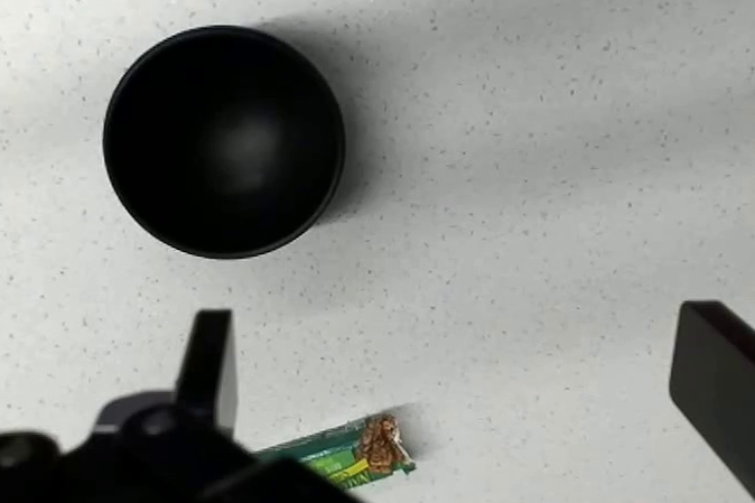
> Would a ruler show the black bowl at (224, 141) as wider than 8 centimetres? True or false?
True.
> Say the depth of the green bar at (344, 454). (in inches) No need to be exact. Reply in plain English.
From the viewpoint of this photo, the green bar at (344, 454) is 22 inches away.
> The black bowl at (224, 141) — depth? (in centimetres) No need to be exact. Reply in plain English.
The distance from the camera to the black bowl at (224, 141) is 47 centimetres.
